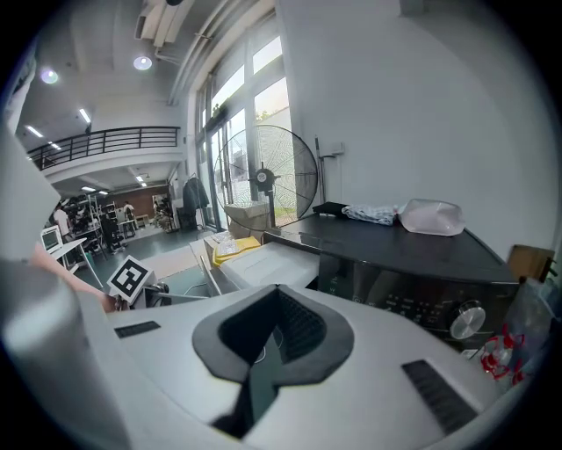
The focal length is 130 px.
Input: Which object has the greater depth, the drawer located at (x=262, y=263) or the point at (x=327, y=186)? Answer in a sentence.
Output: Comparing how far the drawer located at (x=262, y=263) and the point at (x=327, y=186) are from the camera, the farther is the point at (x=327, y=186).
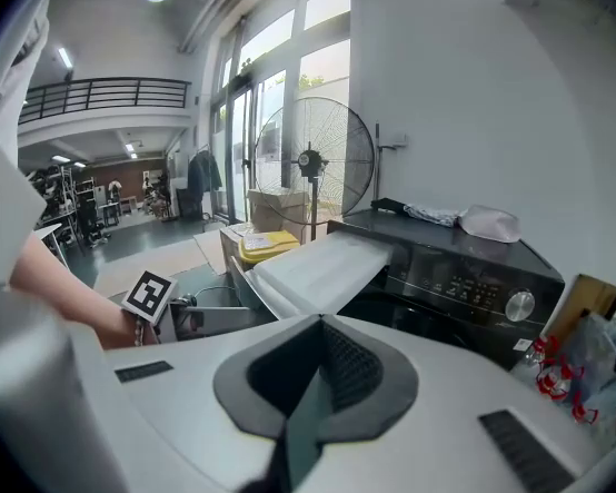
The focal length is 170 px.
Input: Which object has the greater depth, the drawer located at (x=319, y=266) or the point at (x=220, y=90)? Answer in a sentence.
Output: Comparing how far the drawer located at (x=319, y=266) and the point at (x=220, y=90) are from the camera, the farther is the point at (x=220, y=90).
